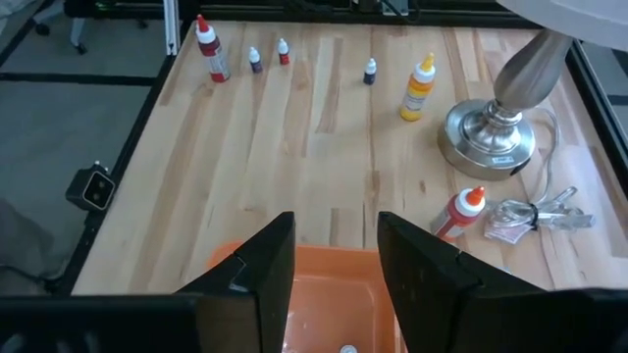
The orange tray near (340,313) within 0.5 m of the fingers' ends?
Yep.
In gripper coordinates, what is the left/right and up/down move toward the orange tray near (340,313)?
Right: 0.023 m; down: 0.228 m.
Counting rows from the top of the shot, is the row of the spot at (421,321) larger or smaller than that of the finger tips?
Larger.
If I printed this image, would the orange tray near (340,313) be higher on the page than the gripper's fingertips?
Nope.
